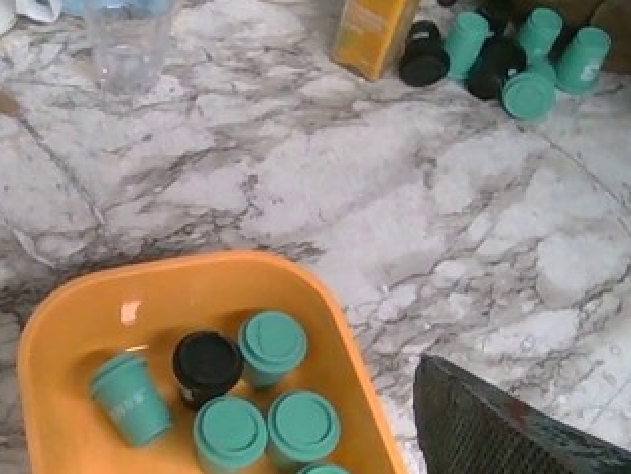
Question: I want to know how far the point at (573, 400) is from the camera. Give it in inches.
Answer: 19.0

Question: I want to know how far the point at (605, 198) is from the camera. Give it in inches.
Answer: 23.2

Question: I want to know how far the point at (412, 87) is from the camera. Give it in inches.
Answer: 24.2

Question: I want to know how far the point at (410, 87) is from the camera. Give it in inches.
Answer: 24.2

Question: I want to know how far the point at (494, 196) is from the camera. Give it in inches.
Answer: 22.3

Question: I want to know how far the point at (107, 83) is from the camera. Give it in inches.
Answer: 21.5

